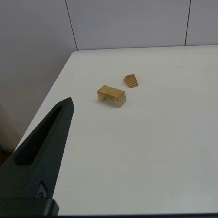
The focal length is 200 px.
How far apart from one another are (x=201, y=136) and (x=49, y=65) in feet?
2.077

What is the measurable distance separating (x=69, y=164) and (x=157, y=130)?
0.584ft

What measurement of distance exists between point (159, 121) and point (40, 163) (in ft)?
1.158

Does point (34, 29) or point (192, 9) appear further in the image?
point (34, 29)

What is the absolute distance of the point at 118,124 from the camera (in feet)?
1.372

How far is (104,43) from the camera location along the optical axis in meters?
0.710

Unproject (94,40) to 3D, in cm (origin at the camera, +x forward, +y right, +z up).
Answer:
(70.8, -5.0, 24.3)

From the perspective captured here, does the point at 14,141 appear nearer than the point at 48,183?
No

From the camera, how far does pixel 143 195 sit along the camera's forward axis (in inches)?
11.50

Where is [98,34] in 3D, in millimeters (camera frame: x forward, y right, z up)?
(693, -36, 259)

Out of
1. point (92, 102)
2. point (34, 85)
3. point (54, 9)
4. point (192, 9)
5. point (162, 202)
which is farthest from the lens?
point (34, 85)

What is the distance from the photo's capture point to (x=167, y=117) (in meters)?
0.415

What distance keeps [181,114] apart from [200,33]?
15.59 inches

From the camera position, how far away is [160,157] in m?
0.338

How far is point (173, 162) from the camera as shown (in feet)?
1.074

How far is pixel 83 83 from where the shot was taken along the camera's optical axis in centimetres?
55.7

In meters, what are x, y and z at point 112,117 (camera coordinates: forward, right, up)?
(0.438, 0.009, -0.019)

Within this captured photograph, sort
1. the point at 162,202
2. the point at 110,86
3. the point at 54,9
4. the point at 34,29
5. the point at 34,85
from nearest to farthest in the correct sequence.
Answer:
the point at 162,202 → the point at 110,86 → the point at 54,9 → the point at 34,29 → the point at 34,85

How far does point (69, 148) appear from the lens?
384mm

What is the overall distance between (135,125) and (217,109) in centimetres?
19.1

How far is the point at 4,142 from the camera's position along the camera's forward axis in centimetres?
123.2

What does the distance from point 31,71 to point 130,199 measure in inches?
27.05

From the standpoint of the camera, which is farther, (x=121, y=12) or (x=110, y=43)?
(x=110, y=43)
